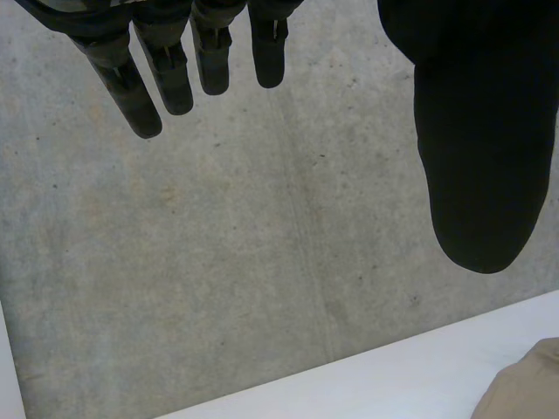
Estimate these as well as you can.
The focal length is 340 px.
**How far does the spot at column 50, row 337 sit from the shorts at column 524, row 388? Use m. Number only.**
0.744

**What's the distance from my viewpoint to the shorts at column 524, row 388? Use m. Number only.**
0.403

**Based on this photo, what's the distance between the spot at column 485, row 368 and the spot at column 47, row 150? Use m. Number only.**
0.869

